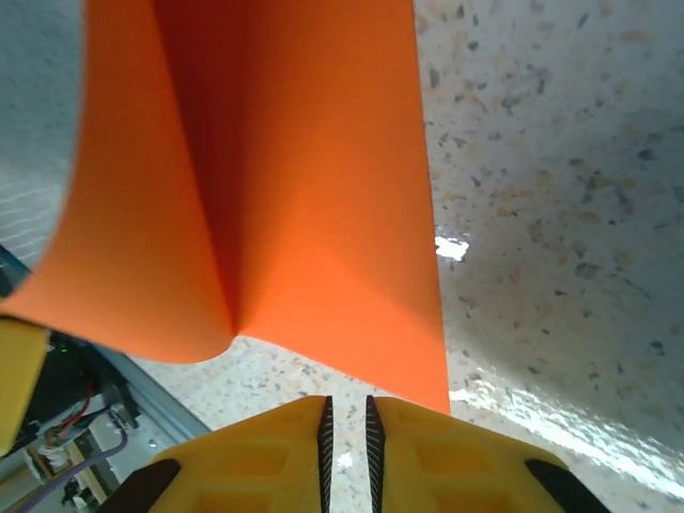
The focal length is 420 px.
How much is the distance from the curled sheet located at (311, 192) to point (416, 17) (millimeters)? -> distance from the curled sheet located at (311, 192) to point (416, 17) is roughly 51 mm
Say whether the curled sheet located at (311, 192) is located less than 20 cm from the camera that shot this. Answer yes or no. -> Yes.
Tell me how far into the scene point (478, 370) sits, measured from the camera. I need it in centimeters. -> Point (478, 370) lies at roughly 10.1 cm from the camera.
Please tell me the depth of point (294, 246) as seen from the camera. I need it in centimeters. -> The camera sees point (294, 246) at a depth of 12.8 cm.
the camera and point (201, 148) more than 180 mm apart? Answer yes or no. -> No.
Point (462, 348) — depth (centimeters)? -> From the lens, point (462, 348) is about 10.2 cm away.
